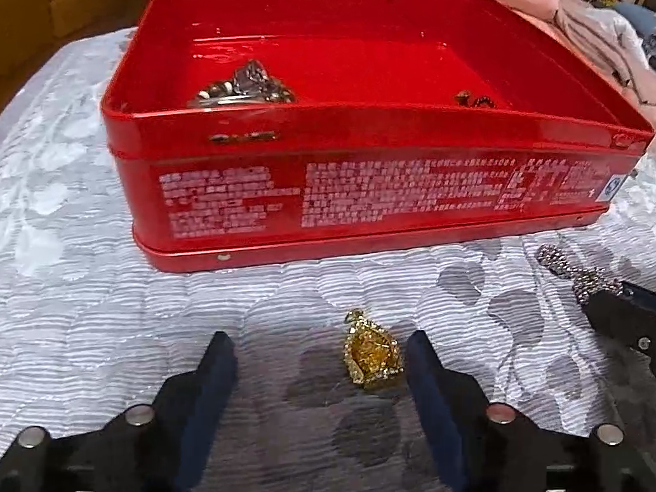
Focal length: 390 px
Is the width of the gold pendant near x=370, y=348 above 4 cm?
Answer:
no
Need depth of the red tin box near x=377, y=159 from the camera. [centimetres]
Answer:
Maybe 11.7 cm.
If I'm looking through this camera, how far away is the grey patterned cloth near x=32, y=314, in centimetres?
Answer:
Roughly 11.8 cm.
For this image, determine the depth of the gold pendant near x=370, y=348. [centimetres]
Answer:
I'd estimate 12.6 cm.
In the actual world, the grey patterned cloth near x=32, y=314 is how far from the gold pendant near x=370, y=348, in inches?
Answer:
I get 5.0 in.
